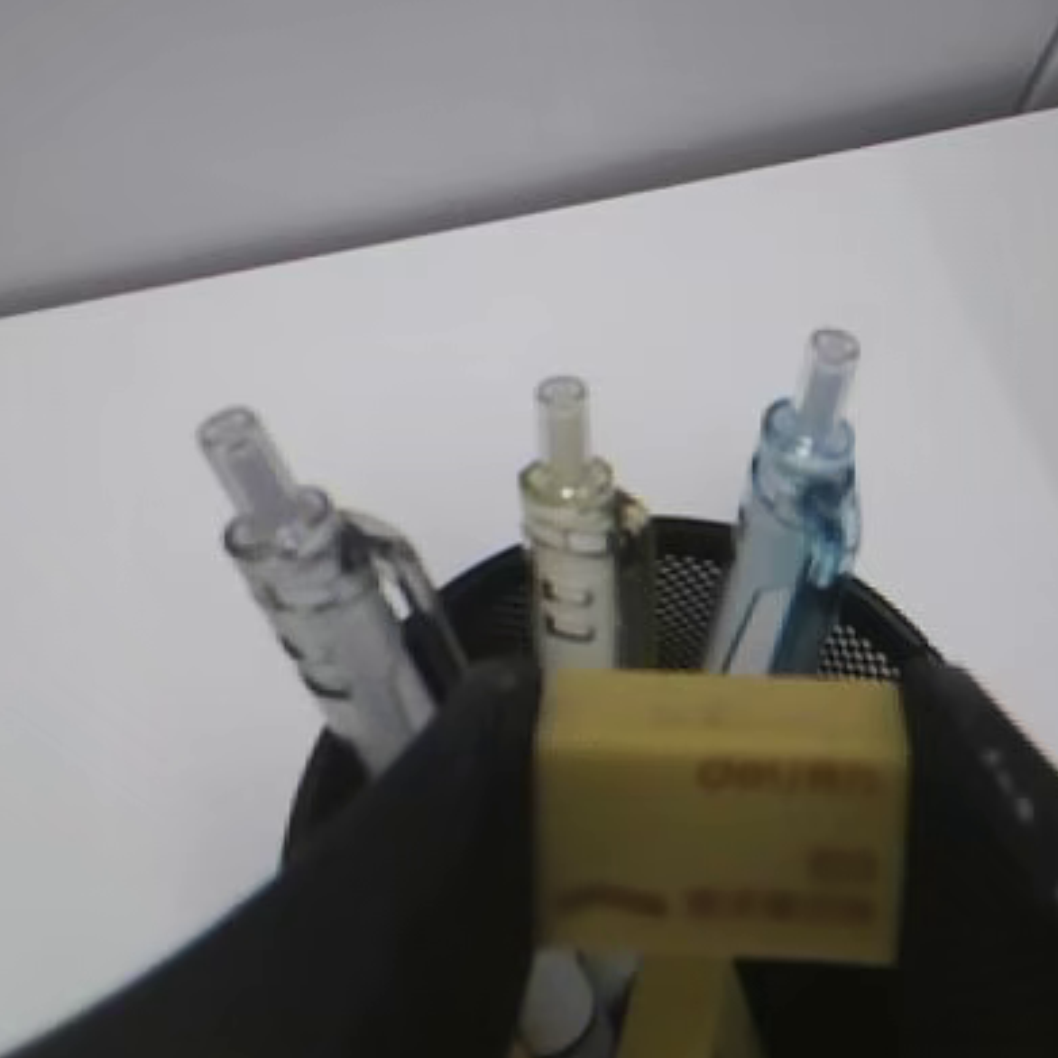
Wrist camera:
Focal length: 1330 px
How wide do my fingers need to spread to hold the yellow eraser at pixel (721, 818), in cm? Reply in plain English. A gripper closing on the yellow eraser at pixel (721, 818) needs an opening of about 2.9 centimeters.
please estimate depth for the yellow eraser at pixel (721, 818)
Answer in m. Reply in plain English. The yellow eraser at pixel (721, 818) sits 0.105 meters from the camera.
